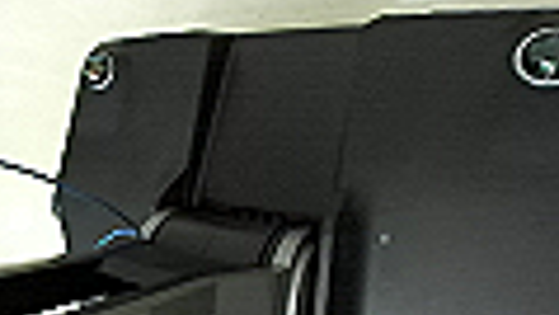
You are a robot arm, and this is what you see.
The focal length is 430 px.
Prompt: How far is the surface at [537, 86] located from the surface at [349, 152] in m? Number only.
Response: 0.175

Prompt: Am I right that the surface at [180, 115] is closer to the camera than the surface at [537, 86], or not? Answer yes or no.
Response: no

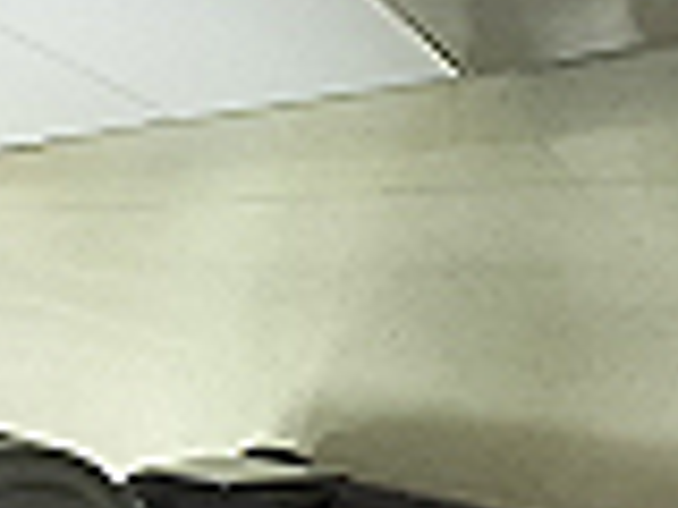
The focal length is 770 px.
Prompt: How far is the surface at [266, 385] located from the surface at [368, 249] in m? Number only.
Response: 0.226

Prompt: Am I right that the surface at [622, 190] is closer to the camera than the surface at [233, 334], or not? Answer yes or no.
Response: yes

